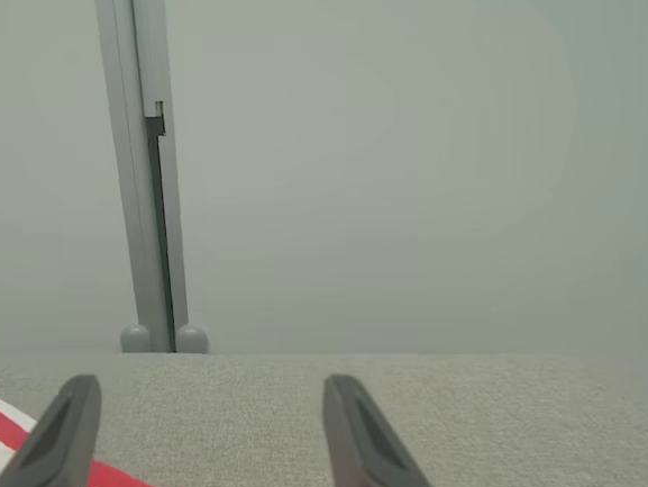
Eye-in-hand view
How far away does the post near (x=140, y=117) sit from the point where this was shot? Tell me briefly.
61.8 cm from the camera.
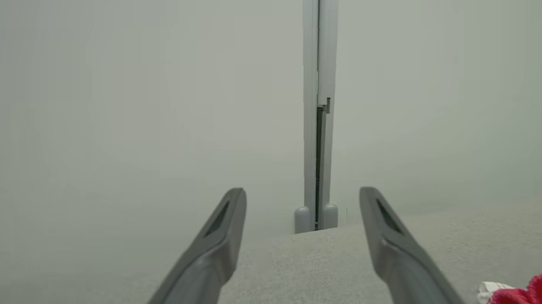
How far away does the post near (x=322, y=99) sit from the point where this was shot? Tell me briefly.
64.3 cm from the camera.
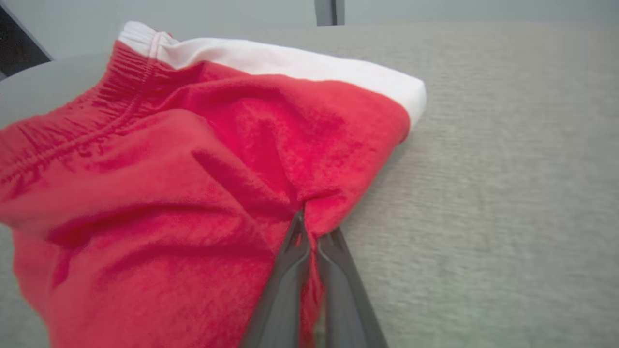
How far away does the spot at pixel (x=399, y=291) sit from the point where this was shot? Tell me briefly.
8.5 cm from the camera.
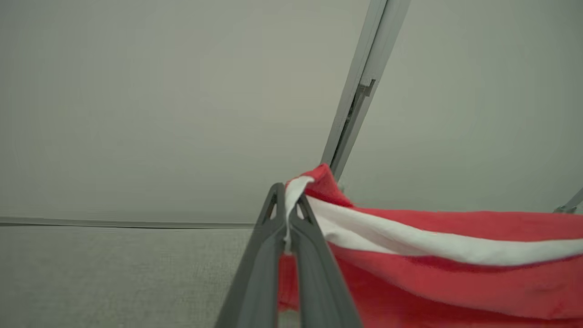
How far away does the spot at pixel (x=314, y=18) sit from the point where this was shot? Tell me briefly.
30.7 cm from the camera.
